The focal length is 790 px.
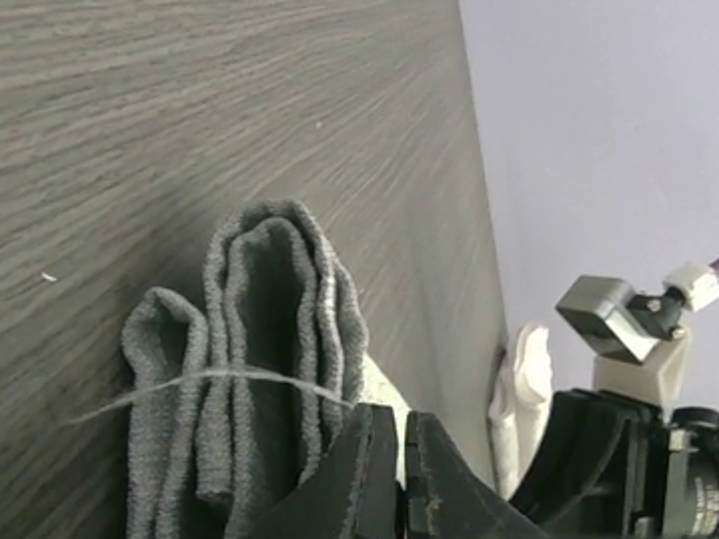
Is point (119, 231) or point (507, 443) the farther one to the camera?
point (507, 443)

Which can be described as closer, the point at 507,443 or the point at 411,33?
the point at 411,33

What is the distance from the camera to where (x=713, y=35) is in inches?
25.83

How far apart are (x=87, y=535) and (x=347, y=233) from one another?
176 millimetres

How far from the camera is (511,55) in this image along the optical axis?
0.697 m

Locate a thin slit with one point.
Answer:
(401,427)

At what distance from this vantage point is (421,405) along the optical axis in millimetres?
369

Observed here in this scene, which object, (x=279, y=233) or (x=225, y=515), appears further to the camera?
(x=279, y=233)

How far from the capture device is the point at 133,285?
0.156m

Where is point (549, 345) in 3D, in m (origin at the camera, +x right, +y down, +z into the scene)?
(0.191, 0.077, 0.776)

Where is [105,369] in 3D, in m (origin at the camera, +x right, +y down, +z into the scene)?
(-0.046, 0.018, 0.144)

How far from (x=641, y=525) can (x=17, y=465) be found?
0.999 feet

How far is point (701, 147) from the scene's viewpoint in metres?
0.685

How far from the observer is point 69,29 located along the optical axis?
0.484 ft

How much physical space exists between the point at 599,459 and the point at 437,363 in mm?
103

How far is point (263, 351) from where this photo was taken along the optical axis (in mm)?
156

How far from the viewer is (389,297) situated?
0.339 meters

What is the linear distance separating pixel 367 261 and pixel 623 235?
0.480 meters
